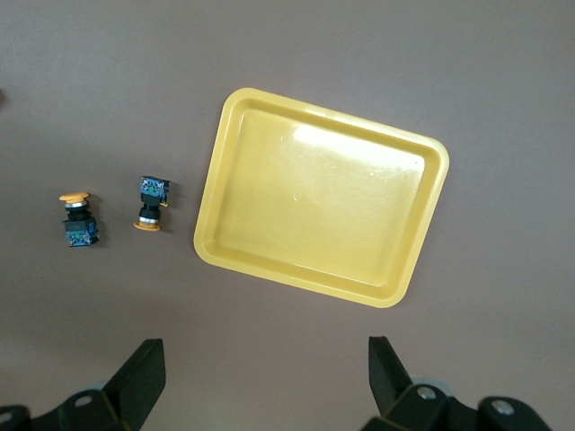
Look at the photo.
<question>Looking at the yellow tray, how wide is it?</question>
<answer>Around 32.8 cm, I'd say.</answer>
